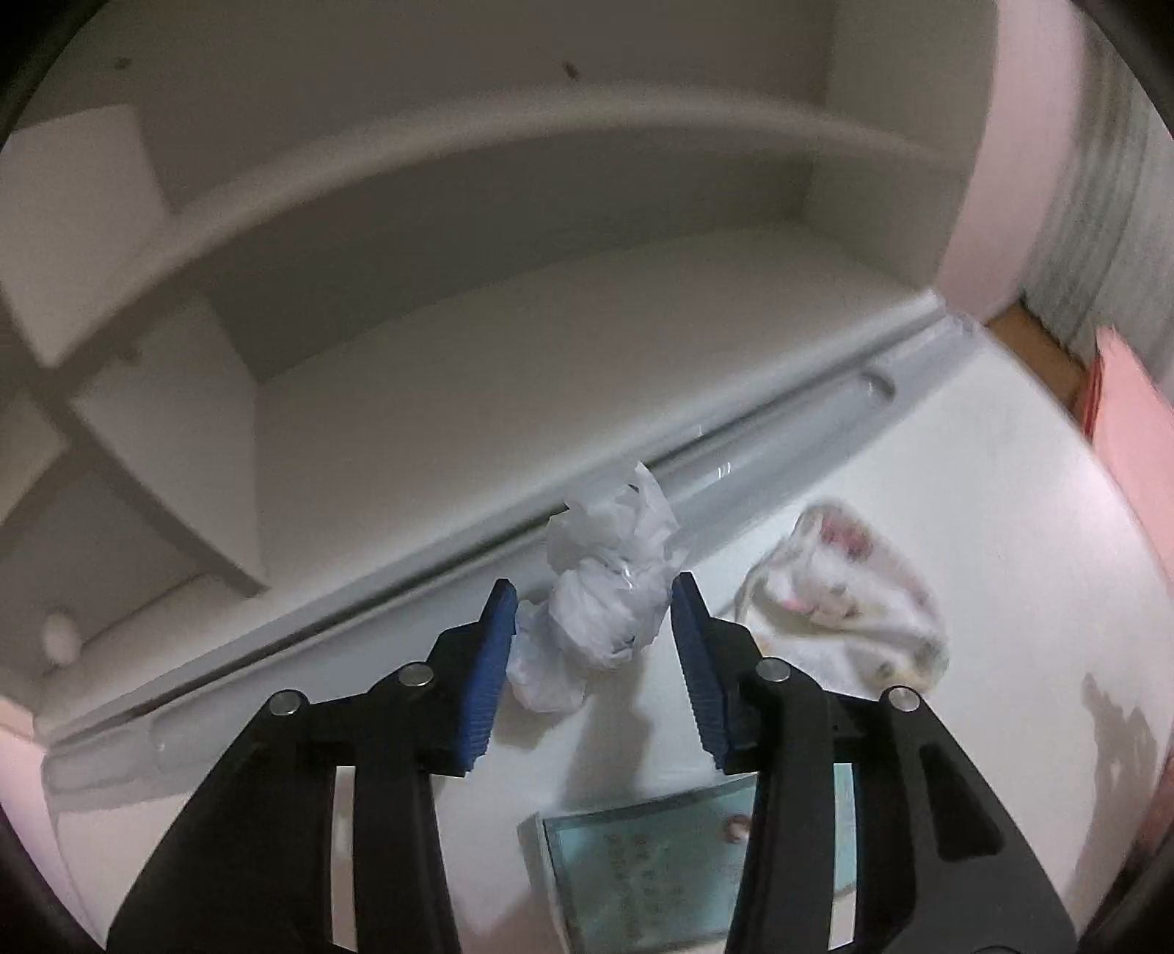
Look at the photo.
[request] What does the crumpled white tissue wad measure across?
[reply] 3.0 cm
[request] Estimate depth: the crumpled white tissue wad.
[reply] 10.6 cm
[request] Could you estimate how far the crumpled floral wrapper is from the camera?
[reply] 14.3 cm
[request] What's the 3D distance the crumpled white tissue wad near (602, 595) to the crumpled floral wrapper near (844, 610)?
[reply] 10.1 cm
